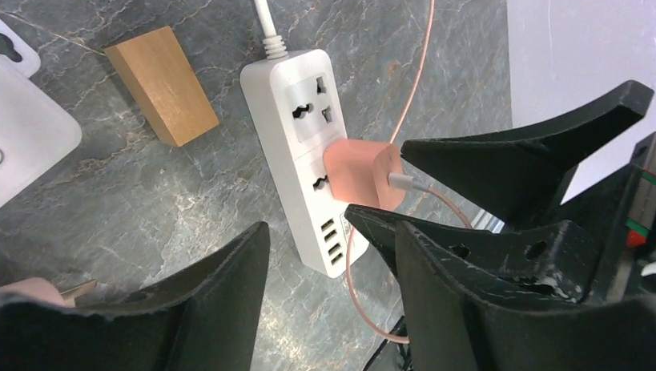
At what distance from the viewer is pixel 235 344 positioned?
9.6cm

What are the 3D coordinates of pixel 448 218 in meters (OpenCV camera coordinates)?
(0.154, 0.042, 0.441)

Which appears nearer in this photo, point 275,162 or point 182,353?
point 182,353

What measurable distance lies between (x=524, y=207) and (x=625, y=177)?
76 mm

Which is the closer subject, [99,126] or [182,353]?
[182,353]

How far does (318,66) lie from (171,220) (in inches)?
4.92

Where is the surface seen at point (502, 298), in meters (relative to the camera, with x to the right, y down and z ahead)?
(0.036, 0.023, 0.070)

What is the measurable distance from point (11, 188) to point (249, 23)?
143 mm

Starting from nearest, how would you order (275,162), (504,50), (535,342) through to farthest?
(535,342), (275,162), (504,50)

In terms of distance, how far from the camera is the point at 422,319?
101 millimetres

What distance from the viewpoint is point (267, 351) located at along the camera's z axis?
26.9cm

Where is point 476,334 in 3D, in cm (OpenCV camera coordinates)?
(2.8, 2.8, 6.3)

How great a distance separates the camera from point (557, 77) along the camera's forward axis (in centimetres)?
48.4

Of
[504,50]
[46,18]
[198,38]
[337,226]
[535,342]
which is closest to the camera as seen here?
[535,342]

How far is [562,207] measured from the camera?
148 mm

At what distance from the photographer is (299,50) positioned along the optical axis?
216 mm

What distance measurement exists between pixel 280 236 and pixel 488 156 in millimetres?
151

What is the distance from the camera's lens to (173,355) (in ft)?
0.200

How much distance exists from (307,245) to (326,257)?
0.017 m

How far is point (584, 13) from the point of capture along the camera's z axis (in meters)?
0.422

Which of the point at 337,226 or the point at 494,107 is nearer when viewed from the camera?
the point at 337,226

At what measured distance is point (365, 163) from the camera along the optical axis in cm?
20.0

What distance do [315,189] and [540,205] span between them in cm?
13.1
